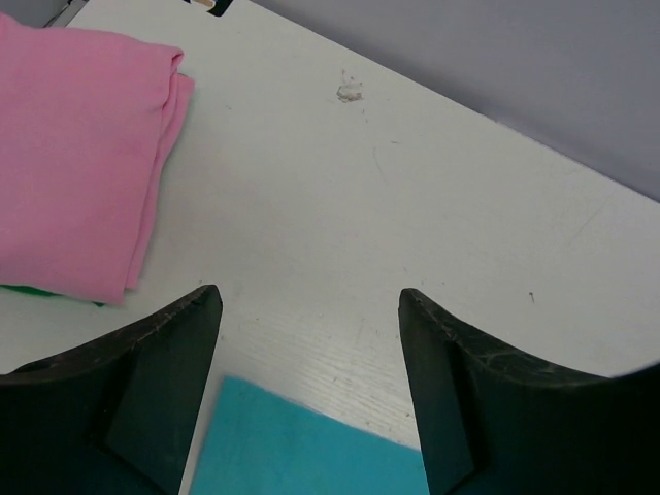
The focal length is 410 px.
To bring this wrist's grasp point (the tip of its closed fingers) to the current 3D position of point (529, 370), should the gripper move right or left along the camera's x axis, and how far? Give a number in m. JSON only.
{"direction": "right", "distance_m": 0.044}

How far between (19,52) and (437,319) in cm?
36.2

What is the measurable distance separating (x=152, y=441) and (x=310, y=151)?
1.060 ft

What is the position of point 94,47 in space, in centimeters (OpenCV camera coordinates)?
(-17.3, -15.5, 30.5)

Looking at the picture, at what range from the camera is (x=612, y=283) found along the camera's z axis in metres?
0.400

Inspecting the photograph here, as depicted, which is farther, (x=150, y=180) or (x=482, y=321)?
(x=482, y=321)

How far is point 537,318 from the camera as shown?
0.374m

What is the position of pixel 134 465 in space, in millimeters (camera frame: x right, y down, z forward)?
(-40, 45, 85)

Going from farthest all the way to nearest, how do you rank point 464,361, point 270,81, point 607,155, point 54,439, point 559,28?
point 607,155 → point 270,81 → point 559,28 → point 464,361 → point 54,439

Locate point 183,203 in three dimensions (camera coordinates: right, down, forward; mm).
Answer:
(-120, -41, 347)

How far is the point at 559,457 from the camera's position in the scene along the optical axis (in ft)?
0.176

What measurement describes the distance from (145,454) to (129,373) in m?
0.022

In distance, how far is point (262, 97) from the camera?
0.391 m

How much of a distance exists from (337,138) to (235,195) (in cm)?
11.5

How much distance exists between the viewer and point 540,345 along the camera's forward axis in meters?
0.367

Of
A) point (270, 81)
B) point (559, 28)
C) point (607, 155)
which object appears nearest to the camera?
point (559, 28)

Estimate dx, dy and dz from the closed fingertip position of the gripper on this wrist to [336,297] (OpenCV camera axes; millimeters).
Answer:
(18, 23, 197)

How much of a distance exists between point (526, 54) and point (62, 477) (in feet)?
1.417

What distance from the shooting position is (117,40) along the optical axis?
30.6cm

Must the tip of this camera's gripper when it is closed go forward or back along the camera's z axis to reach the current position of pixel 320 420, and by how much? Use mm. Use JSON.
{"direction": "forward", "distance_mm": 166}

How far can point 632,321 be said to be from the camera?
392 mm

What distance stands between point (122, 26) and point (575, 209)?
1.612ft

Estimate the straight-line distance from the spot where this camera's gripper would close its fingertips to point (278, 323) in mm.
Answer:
190

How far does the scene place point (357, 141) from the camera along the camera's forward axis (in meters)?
0.395

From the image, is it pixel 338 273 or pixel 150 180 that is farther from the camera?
pixel 338 273

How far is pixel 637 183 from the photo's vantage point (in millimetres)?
439

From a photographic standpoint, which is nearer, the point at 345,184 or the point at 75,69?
the point at 75,69
